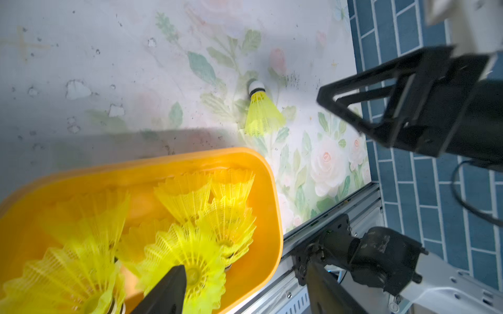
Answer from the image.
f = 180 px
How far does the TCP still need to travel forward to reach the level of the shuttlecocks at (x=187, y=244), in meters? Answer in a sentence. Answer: In the pointing direction, the distance still to close between the jaws and the shuttlecocks at (x=187, y=244) is 0.059 meters.
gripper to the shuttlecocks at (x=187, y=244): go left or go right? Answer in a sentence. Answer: To bring the tool in line with the shuttlecocks at (x=187, y=244), nudge it left.
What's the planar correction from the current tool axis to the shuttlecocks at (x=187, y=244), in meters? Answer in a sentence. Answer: The alignment correction needed for the shuttlecocks at (x=187, y=244) in gripper coordinates is 0.056 meters left and 0.051 meters down.
